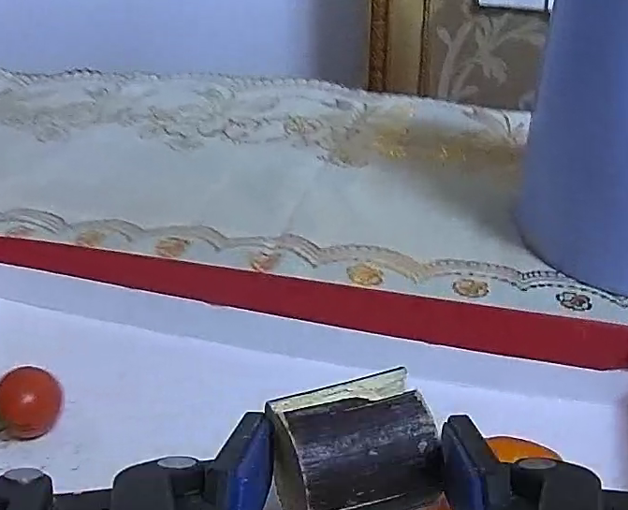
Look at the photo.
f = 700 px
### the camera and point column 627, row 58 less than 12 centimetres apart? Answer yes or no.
no

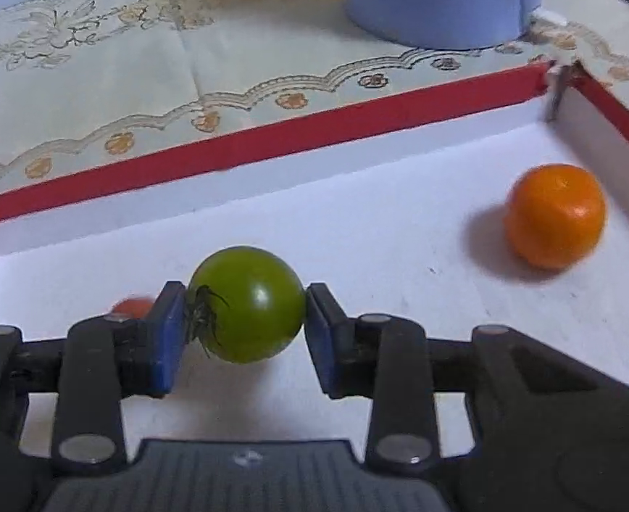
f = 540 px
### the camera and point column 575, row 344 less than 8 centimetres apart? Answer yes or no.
no

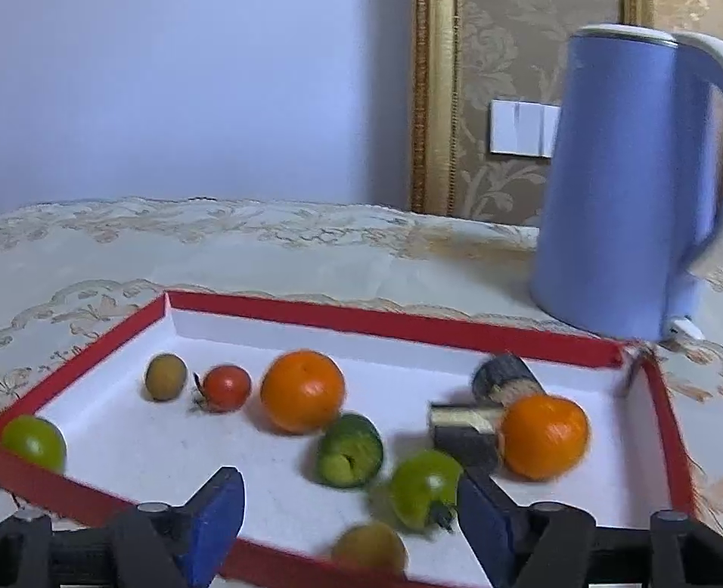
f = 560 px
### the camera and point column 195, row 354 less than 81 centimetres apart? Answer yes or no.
yes

